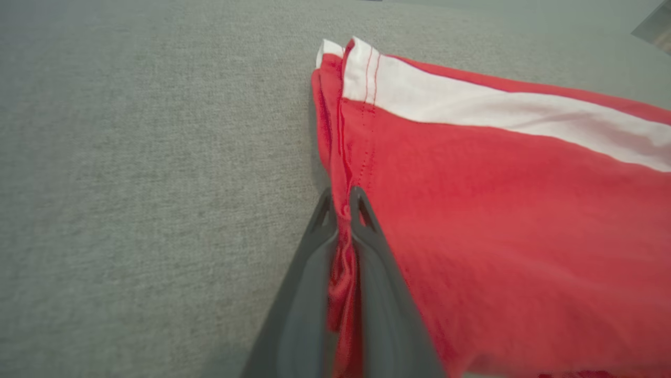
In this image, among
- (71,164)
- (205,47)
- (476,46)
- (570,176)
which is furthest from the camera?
(476,46)

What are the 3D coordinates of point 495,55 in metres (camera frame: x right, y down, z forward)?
(0.134, -0.104, 0.209)

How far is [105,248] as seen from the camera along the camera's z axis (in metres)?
0.086

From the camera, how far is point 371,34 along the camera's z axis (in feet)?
0.631

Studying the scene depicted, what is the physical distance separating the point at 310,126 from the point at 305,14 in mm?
124

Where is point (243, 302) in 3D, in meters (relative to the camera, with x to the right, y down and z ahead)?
(-0.031, 0.041, 0.085)

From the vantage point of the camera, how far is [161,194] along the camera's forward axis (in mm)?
99

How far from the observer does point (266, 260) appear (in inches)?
3.65

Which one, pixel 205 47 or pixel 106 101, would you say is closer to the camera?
pixel 106 101

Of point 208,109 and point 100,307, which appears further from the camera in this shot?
point 208,109

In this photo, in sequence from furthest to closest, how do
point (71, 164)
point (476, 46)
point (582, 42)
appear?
point (582, 42)
point (476, 46)
point (71, 164)

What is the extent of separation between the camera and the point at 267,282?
8.9 cm

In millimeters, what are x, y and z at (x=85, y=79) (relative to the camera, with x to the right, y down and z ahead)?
(-130, -53, 126)

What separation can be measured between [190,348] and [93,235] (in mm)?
54

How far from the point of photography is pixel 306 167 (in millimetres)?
116

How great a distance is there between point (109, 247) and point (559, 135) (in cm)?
21.7

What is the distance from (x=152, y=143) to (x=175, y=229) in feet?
0.146

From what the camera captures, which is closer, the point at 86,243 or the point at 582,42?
the point at 86,243

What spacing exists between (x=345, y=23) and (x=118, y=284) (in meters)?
0.212

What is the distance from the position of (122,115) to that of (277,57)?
8.9 centimetres

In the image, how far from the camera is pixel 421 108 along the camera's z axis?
139 millimetres

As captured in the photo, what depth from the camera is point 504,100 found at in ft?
0.471

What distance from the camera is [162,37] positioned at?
15.4 centimetres
